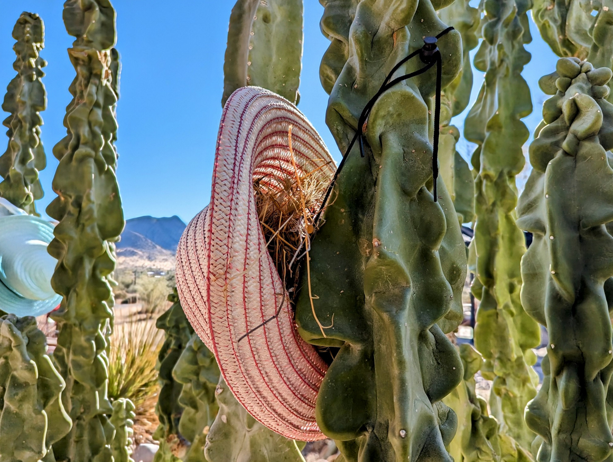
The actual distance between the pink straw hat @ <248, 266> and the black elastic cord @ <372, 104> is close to 20.8 cm.
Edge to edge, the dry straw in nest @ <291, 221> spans 8.3 cm.
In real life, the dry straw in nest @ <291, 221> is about 24.3 cm long.
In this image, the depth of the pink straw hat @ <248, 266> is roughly 82.6 cm.
